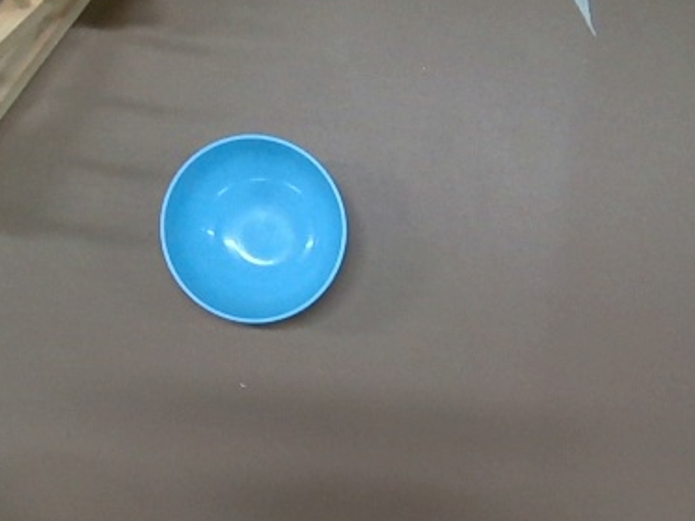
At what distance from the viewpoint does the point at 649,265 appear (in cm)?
55.7

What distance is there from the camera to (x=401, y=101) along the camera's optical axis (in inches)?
22.41

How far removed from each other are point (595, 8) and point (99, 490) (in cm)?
54.7

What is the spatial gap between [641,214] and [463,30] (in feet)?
0.648

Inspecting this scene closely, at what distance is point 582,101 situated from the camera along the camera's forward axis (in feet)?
1.839

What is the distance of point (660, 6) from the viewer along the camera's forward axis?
1.826 feet

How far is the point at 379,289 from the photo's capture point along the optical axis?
0.571 metres

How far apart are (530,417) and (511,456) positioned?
35mm

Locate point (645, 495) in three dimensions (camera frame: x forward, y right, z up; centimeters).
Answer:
(55.7, 24.2, -19.1)

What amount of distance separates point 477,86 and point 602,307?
0.198 metres

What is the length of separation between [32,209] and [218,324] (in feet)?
0.565

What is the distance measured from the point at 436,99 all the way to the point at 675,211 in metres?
0.205

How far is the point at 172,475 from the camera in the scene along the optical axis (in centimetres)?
58.2

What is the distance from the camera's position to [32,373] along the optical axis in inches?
23.18

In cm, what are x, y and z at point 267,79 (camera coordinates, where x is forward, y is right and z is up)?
(57.6, -6.1, 13.8)

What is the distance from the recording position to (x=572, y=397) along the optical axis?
1.841ft

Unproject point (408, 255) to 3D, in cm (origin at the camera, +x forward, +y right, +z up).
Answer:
(56.9, 4.9, 0.3)

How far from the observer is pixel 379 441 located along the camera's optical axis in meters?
0.571
